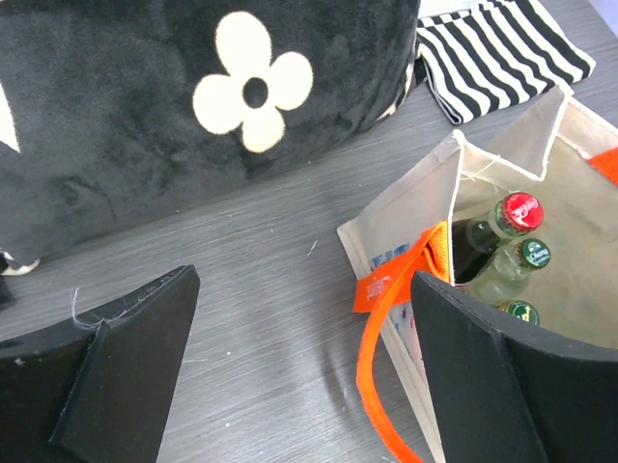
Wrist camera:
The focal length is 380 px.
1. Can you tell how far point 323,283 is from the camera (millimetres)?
approximately 464 millimetres
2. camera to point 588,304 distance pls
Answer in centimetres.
approximately 36.1 centimetres
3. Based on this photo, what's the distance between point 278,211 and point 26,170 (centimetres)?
approximately 27.1 centimetres
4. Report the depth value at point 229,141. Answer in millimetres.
approximately 335 millimetres
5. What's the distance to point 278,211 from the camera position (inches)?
approximately 19.3 inches
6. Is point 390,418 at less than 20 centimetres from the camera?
no
